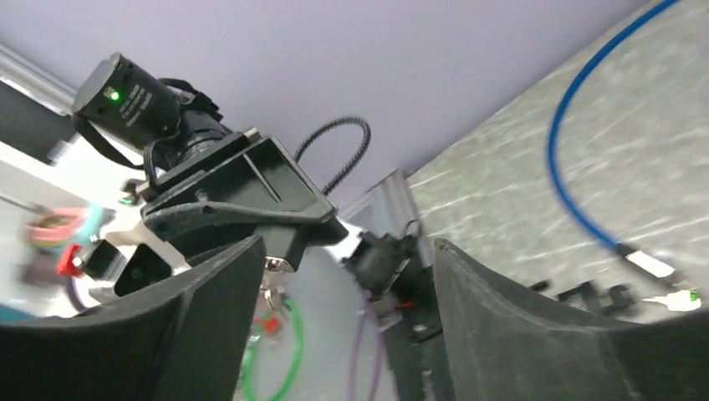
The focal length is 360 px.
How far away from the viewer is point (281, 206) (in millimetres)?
222

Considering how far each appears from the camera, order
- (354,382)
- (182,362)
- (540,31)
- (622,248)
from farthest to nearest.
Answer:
(540,31) > (354,382) > (622,248) > (182,362)

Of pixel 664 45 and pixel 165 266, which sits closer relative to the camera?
pixel 165 266

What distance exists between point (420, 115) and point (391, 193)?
17.6cm

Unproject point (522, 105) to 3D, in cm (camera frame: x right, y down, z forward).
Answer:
(30.6, -17.6, 68.2)

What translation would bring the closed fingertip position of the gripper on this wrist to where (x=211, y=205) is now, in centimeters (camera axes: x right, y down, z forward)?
(-8.7, -1.4, 7.5)

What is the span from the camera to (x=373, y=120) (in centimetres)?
73.6

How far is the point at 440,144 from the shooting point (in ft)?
2.601

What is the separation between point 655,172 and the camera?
18.28 inches

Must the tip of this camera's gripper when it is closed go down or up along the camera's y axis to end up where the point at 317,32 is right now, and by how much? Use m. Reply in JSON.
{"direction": "up", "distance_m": 0.302}

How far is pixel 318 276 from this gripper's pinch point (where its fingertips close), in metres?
0.691

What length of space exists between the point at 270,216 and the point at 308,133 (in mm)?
541

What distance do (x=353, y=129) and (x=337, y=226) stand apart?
543mm

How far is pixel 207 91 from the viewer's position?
0.662 meters

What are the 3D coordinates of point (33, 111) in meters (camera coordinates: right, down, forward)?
(-0.636, -0.170, 0.696)

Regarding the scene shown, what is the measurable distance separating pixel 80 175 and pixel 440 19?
805mm

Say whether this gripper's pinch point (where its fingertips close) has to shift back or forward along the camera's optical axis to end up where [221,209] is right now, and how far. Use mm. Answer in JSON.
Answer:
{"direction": "forward", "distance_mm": 75}

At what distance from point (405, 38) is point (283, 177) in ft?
1.643

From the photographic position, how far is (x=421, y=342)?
1.821ft

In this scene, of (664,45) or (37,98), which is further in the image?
(37,98)

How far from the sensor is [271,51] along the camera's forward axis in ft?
2.053

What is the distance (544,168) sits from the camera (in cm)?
57.8

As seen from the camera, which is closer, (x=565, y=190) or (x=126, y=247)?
(x=126, y=247)

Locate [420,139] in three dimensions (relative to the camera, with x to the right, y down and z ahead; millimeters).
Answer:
(127, -128, 779)

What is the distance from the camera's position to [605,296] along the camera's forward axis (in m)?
0.419

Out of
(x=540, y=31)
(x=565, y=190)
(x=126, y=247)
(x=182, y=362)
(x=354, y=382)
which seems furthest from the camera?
(x=540, y=31)

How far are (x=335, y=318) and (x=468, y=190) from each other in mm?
352
